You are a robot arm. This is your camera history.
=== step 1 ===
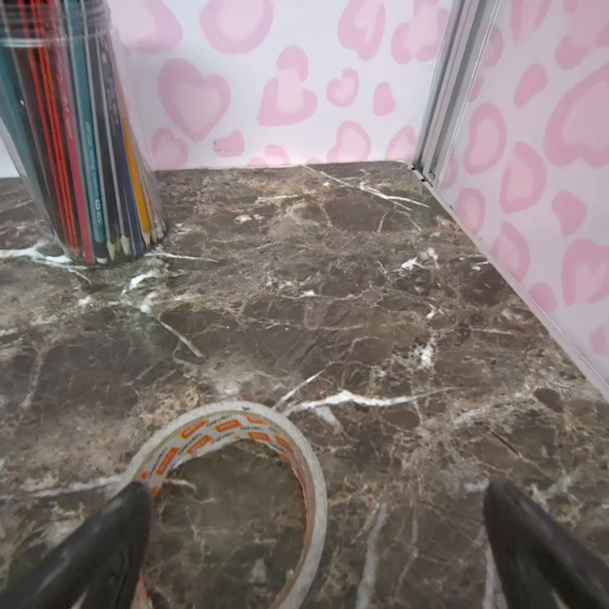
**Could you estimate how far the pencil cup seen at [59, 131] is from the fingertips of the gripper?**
24.0 cm.

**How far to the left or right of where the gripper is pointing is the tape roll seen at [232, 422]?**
4.1 cm to the left.

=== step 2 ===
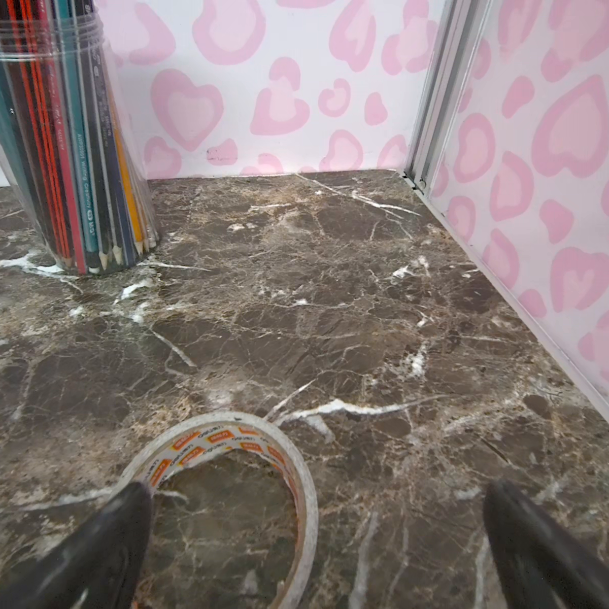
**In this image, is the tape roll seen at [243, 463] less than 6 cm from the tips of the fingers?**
No.

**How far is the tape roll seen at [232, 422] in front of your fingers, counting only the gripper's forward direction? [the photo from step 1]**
6.9 cm.

